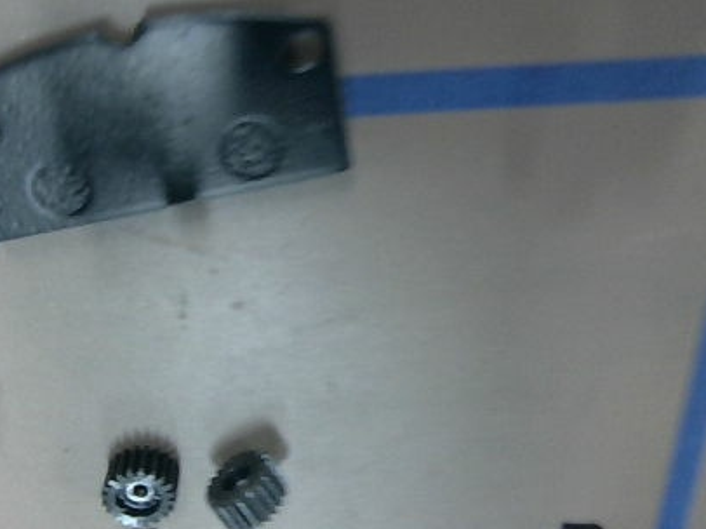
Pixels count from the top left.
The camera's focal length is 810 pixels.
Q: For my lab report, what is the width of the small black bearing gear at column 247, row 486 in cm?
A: 2.0 cm
